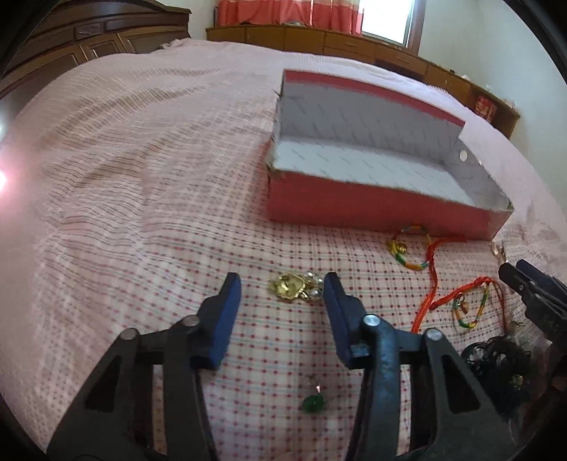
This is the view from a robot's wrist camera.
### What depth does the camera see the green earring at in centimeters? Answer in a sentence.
By my estimate, the green earring is 8.8 cm from the camera.

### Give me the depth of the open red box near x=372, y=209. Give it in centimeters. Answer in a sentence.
Along the camera's viewing axis, the open red box near x=372, y=209 is 15.6 cm out.

